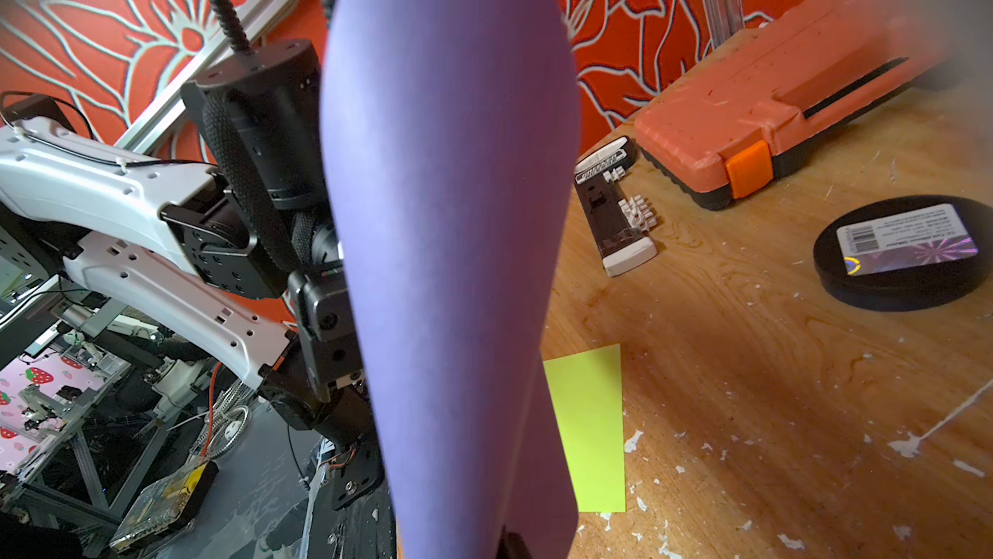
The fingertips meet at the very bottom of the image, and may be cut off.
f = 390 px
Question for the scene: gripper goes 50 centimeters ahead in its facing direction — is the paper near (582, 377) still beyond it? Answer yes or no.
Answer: No.
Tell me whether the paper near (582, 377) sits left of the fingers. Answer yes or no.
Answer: No.
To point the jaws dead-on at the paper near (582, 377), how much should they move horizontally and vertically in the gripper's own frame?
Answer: 10.7 centimeters right, 10.4 centimeters down.
